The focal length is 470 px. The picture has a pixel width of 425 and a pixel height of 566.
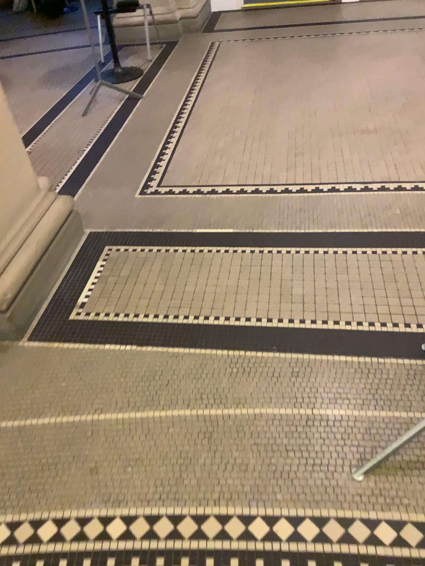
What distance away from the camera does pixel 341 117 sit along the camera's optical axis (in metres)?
3.09

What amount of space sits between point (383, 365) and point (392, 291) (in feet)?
1.18

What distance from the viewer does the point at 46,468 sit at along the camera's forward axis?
1.38 meters

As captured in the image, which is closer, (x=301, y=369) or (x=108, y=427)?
(x=108, y=427)

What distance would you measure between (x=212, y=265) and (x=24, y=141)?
2.04 m

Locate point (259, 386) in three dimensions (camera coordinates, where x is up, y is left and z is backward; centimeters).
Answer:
(-36, -15, -153)

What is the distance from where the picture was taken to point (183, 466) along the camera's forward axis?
1338 millimetres

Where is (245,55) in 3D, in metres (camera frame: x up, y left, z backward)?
(2.11, -0.33, -4.45)

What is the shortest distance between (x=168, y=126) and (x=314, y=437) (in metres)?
2.51

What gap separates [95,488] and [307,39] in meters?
4.63

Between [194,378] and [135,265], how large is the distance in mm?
704

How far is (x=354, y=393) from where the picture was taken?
1472 millimetres

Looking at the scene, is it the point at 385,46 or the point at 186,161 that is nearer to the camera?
the point at 186,161

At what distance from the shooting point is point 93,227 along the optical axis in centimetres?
236

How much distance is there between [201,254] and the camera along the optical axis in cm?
210

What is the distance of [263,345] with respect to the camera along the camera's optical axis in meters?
1.68

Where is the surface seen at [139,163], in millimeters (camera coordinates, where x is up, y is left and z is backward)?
(689, 438, -2846)

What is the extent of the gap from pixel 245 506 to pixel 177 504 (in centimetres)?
18

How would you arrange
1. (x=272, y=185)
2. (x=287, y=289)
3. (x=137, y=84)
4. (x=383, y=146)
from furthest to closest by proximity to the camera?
(x=137, y=84) → (x=383, y=146) → (x=272, y=185) → (x=287, y=289)

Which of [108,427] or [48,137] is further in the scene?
[48,137]

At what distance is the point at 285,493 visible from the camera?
1.25 meters

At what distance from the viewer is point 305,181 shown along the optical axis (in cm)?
250

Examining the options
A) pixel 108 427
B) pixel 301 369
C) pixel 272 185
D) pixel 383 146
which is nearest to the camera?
pixel 108 427
